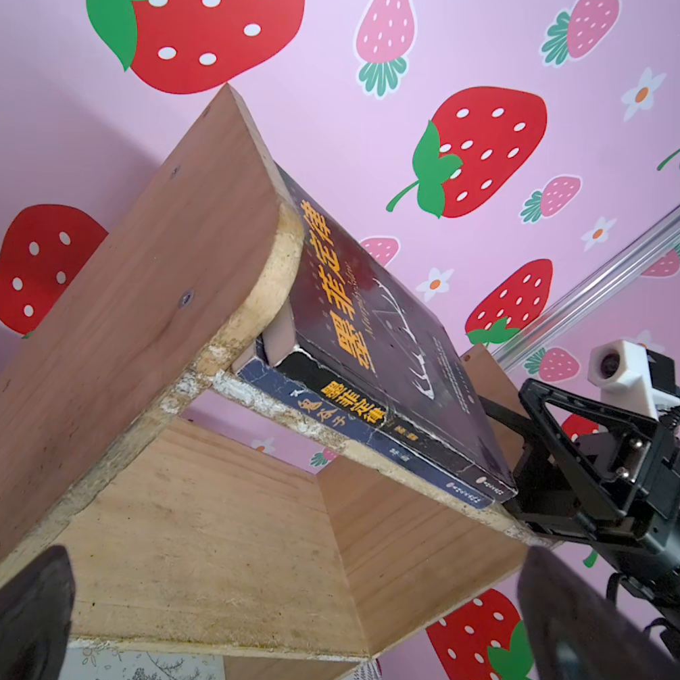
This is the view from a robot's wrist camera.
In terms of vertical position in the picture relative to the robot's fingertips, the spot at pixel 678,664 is further down.
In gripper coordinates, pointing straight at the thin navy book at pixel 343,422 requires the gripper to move down.
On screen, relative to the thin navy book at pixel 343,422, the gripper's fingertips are lower.
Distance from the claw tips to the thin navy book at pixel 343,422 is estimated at 0.112 metres.
